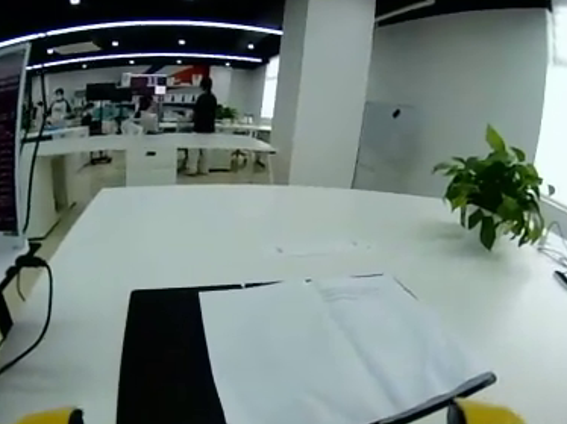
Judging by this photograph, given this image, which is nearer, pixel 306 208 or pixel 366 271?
pixel 366 271

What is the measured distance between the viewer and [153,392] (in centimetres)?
28.3

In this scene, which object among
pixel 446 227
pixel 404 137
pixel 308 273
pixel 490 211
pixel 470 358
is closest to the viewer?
pixel 470 358

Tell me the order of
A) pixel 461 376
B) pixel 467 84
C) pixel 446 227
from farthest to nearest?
pixel 467 84, pixel 446 227, pixel 461 376

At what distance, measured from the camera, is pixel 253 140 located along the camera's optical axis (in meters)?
3.130

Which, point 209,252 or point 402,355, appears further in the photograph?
point 209,252

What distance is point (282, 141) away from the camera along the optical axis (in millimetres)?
3147

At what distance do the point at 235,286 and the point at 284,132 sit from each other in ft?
8.985

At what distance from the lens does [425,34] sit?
3020 mm

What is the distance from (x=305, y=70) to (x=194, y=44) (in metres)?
4.423

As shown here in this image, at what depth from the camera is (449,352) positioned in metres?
0.382

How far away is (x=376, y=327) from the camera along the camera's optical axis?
0.431 m

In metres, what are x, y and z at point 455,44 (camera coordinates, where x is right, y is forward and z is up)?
(1.772, 2.643, 1.815)

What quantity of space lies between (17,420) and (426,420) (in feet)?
1.518

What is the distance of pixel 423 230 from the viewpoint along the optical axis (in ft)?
3.146

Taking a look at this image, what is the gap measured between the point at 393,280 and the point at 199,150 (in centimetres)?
457.9

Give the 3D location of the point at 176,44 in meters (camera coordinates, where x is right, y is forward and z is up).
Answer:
(-2.143, 5.819, 3.624)

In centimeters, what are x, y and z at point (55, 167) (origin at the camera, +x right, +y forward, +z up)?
(-219.6, 253.0, 53.6)

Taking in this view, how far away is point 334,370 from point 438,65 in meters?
3.497

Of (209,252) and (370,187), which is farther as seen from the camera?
(370,187)

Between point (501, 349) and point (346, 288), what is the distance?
30.3cm

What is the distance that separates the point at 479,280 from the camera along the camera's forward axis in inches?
25.90

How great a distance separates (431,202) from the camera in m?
1.443
